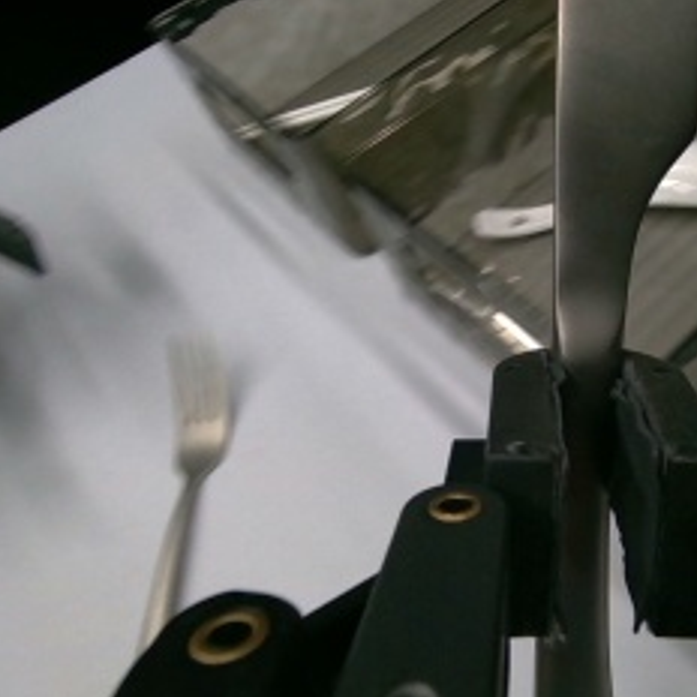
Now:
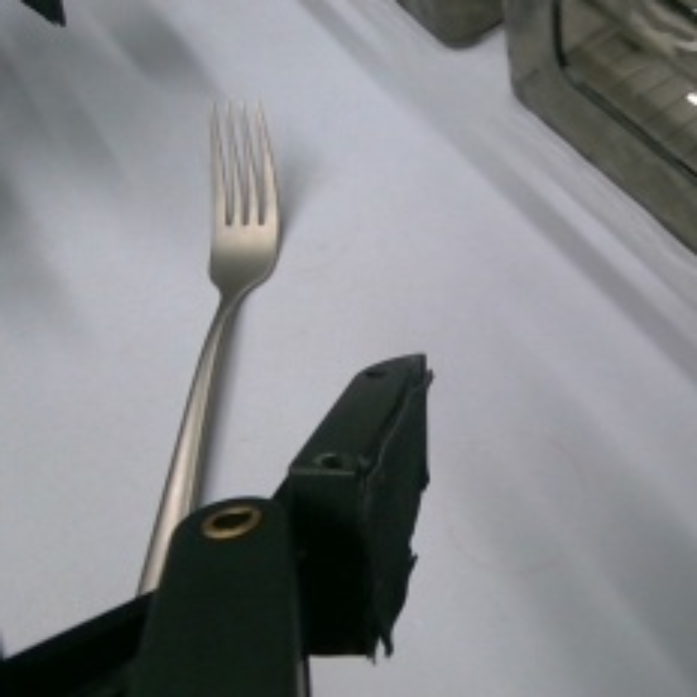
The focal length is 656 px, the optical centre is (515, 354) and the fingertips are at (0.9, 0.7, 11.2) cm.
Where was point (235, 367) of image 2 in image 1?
[195, 540]
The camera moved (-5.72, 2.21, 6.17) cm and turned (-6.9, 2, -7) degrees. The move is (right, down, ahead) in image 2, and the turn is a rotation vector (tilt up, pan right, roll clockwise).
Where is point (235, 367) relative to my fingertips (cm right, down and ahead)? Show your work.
In image 1: (195, 540)
Lens distortion: small
With the camera's turn undone = (195, 540) rotated by (6.9, -2, 7) degrees = (158, 419)
Disparity in x = 158 - 235 = -77 px
Pixels from centre = 158 - 515 = -357 px
Depth = (focal length * move right - pixels from centre * move ahead) / disparity = (656 * (-5.72) - (-357) * 6.17) / (-77) = (-3752.32 - (-2202.69)) / (-77) = -1549.63 / (-77) = 20.1 cm
Right of the camera = (x - centre x) * depth / focal length = (235 - 515) * 20.1 / 656 = -8.6 cm
Down from the camera = (y - centre y) * depth / focal length = (367 - 354) * 20.1 / 656 = 0.4 cm
From the fingertips = (right, down, depth) - fingertips = (-8.6, 0.4, 20.1) - (0.9, 0.7, 11.2) = (-9.5, -0.3, 8.9) cm
Between the fingers? no
